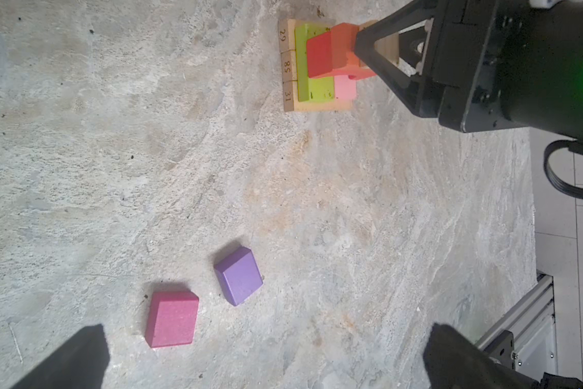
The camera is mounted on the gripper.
**Question:** If the magenta cube at (172,314) were removed, would the number of items to the right of the gripper, from the camera's view, go down?
**Answer:** No.

**Question:** Which direction, right or left, do you sweep the magenta cube at (172,314) to get it farther from the gripper, as the camera sees it?
**Answer:** Left.

